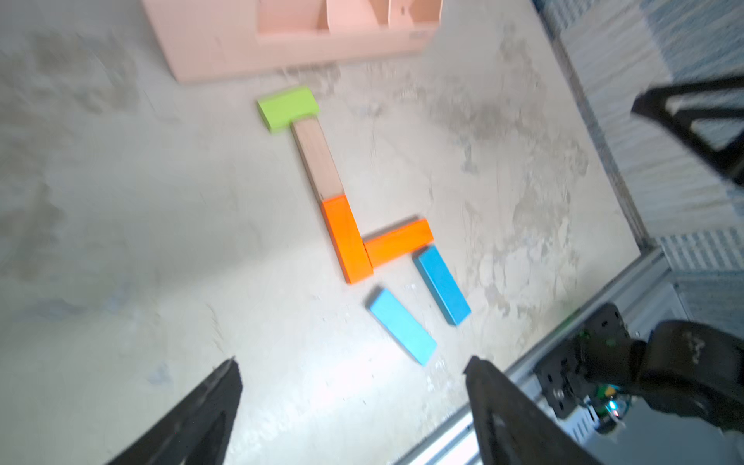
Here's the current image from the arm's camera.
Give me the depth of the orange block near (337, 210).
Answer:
0.283 m.
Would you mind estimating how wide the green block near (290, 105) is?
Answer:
0.033 m.
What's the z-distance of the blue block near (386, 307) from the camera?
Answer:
0.285 m.
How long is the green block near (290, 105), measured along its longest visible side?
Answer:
0.062 m.
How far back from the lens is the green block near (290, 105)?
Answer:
0.287 m.
